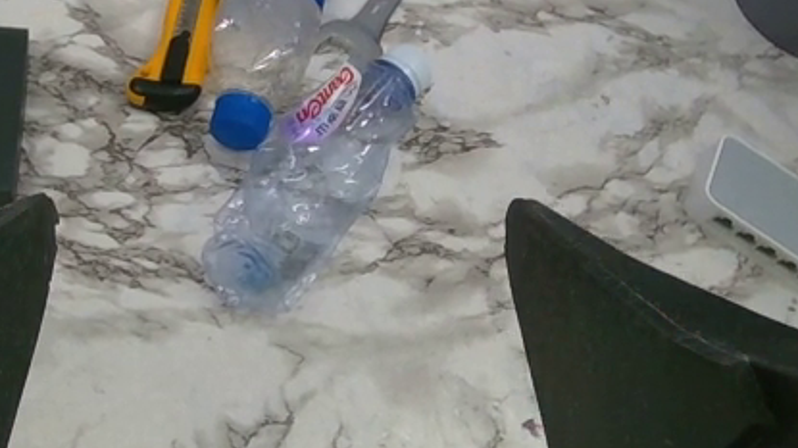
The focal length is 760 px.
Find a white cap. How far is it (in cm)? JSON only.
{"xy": [408, 58], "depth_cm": 43.3}
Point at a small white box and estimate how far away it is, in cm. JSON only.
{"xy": [750, 202], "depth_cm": 46.8}
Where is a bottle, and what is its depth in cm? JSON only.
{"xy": [272, 6], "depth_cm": 41.5}
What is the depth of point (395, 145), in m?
0.449
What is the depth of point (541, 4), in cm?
56.4
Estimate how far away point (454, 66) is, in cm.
50.1
